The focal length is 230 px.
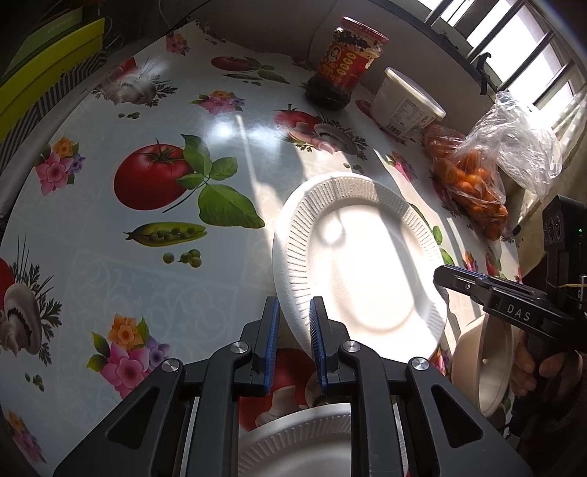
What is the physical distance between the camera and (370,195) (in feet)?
0.617

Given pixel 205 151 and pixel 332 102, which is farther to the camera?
pixel 332 102

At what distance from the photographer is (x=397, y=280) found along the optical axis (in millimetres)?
169

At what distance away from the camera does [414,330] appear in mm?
154

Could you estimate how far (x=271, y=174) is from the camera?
181 millimetres

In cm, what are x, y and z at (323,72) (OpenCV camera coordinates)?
(4.0, -22.2, 22.4)

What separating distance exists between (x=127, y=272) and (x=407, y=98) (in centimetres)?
36.9

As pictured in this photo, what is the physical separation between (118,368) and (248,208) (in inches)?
5.62

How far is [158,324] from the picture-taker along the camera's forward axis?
0.363 ft

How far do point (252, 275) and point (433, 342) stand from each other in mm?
156

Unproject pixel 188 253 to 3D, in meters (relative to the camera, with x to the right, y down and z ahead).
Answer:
(-0.066, 0.004, 0.134)

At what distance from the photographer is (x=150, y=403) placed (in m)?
0.049

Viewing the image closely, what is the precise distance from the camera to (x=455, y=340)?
183 millimetres

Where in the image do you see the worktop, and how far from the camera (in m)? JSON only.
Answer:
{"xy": [147, 121], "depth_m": 0.161}

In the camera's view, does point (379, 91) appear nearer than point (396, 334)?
No

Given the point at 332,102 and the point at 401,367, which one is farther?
the point at 332,102

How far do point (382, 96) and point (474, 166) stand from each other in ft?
0.666

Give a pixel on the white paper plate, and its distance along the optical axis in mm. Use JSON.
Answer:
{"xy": [360, 264], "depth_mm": 165}

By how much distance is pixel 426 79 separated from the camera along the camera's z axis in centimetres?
34.0
